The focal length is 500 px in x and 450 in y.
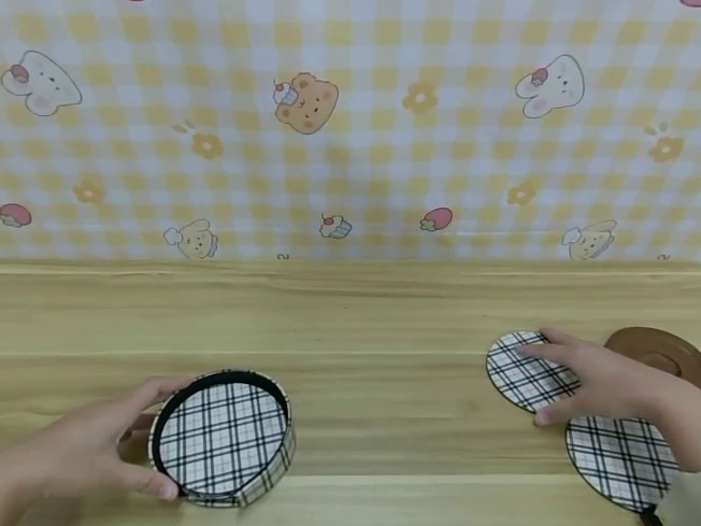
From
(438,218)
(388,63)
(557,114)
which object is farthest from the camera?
(438,218)

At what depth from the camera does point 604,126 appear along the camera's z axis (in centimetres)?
54.0

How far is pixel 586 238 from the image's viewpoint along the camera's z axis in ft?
2.129

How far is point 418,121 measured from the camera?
52.6 cm

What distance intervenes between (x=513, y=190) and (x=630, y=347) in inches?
9.06

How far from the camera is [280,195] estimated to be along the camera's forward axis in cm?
58.3

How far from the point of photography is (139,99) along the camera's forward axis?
494mm

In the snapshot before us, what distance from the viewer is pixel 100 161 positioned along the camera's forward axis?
1.790 feet

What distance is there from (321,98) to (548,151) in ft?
0.871

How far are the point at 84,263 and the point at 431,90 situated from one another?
1.609 feet

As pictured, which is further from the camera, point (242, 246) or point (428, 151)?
point (242, 246)

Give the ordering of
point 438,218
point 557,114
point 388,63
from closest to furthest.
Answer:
point 388,63 < point 557,114 < point 438,218

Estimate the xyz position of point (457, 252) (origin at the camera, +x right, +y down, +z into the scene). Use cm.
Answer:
(13.9, -1.6, 65.1)

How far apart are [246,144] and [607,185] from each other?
0.422m

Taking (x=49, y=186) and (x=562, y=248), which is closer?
(x=49, y=186)

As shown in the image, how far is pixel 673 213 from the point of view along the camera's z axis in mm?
617

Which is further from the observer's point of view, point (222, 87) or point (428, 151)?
point (428, 151)

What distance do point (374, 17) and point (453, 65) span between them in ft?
0.312

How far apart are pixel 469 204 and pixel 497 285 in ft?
0.390

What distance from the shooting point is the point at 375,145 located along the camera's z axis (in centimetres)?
54.2

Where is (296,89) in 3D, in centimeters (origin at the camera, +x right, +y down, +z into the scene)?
(-5.2, -18.7, 48.1)

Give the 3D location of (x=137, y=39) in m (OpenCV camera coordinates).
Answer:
(-0.196, -0.228, 0.450)

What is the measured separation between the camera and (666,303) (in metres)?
0.616
